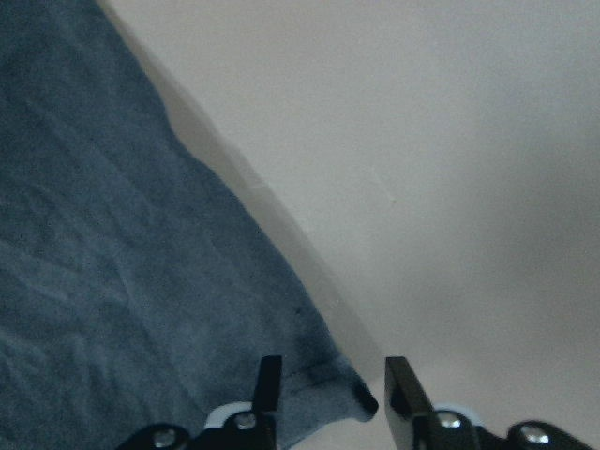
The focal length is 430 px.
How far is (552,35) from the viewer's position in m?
0.160

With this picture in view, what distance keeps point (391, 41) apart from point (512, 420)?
0.139 m

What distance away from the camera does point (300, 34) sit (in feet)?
0.528

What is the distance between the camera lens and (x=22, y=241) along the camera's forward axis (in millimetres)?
159

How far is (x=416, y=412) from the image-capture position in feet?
0.356

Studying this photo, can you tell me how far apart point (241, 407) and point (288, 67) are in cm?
11.5

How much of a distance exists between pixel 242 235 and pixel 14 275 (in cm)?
8.4

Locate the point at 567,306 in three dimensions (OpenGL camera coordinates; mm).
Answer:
(91, -28, -148)

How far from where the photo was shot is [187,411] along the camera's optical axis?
0.155m

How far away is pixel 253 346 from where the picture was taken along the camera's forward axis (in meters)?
0.155

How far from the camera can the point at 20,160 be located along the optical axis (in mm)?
160

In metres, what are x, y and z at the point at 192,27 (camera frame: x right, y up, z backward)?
(-0.040, 0.073, -0.161)

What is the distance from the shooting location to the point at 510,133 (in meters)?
0.154

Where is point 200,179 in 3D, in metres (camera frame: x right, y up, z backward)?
(-0.037, 0.016, -0.158)

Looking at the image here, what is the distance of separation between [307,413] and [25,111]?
5.95 inches

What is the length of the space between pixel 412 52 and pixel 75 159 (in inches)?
5.12

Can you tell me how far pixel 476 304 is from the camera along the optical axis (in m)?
0.147

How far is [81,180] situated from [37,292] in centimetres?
4.3
